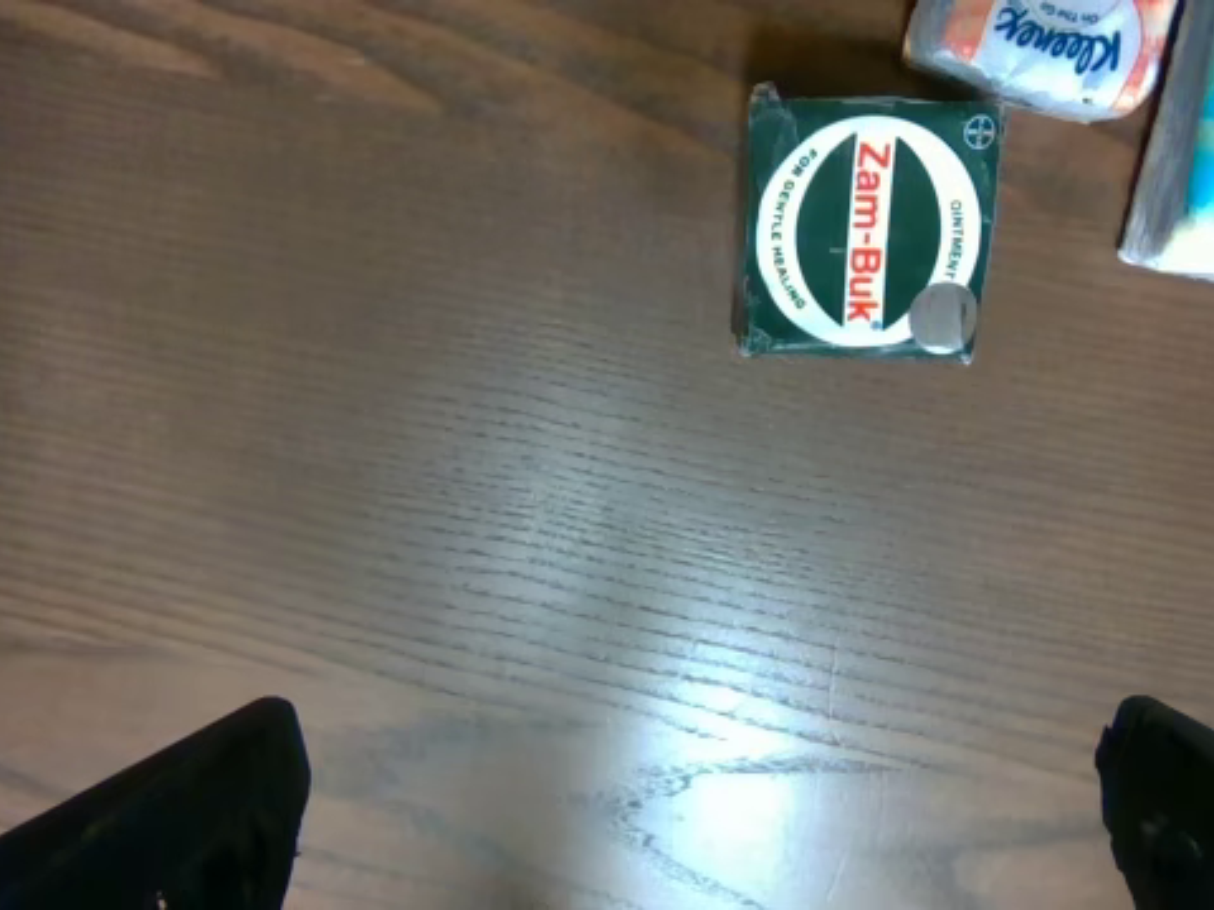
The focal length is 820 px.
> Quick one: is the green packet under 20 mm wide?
no
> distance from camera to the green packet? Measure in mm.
Looks like 200 mm.
